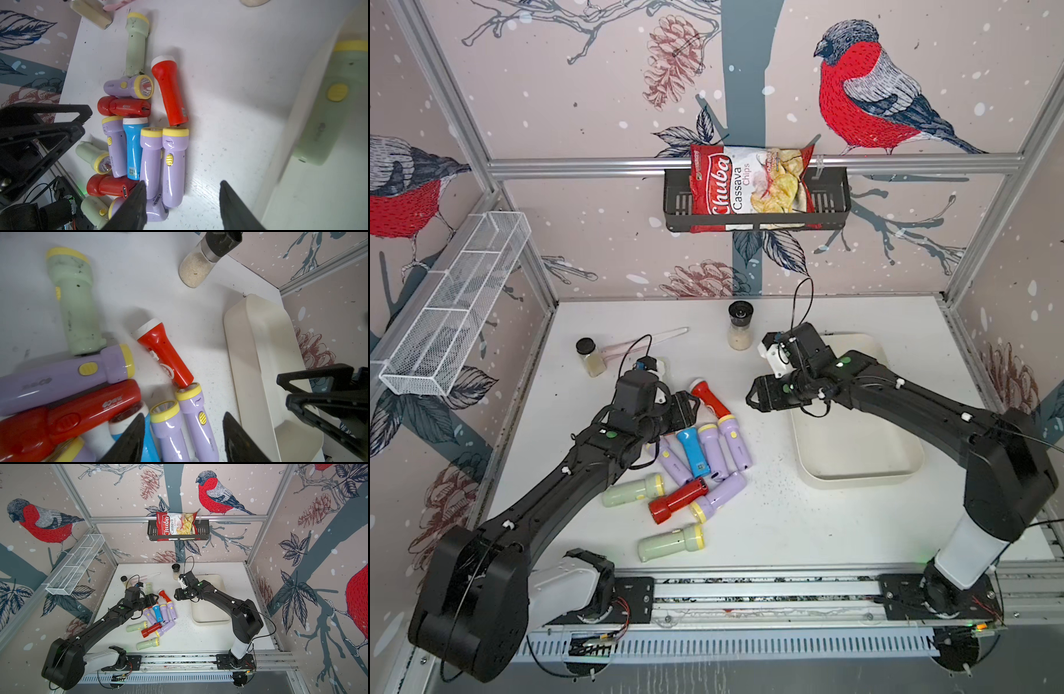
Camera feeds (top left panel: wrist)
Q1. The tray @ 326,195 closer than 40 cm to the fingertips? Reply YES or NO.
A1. YES

